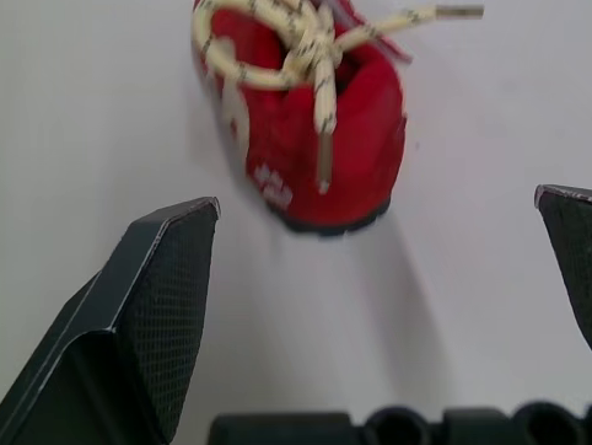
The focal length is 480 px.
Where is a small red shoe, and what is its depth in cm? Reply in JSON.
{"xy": [307, 85], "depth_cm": 14.4}
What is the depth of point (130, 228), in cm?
7.6
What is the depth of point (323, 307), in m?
0.16
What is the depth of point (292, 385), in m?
0.15
